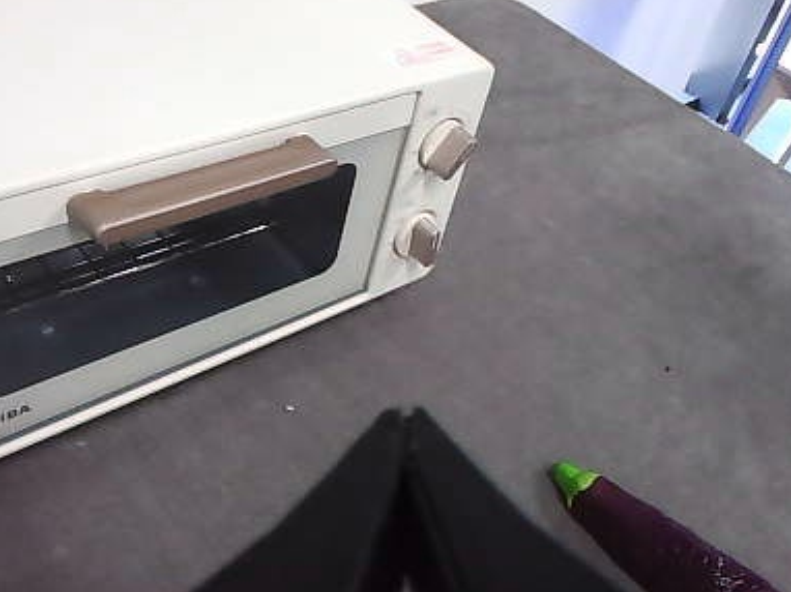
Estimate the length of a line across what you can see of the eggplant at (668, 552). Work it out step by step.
Physical size ≈ 4.2 cm
Opposite edges: (645, 589), (684, 528)
Size in pixels = √((684 − 645)² + (589 − 528)²) = 72 px
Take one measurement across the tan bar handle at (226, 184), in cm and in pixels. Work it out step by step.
Physical size ≈ 13.3 cm
Opposite edges: (74, 225), (332, 156)
Size in pixels = √((332 − 74)² + (225 − 156)²) = 267 px
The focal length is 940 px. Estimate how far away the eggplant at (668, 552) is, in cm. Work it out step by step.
Distance from the camera = focal length × physical size / size in pixels = 940 × 4.2 / 72 = 54.8 cm
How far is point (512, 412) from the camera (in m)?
0.639
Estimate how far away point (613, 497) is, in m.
0.568
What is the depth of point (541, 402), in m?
0.654
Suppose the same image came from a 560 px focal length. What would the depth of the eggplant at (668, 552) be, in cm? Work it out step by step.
Distance from the camera = focal length × physical size / size in pixels = 560 × 4.2 / 72 = 32.7 cm
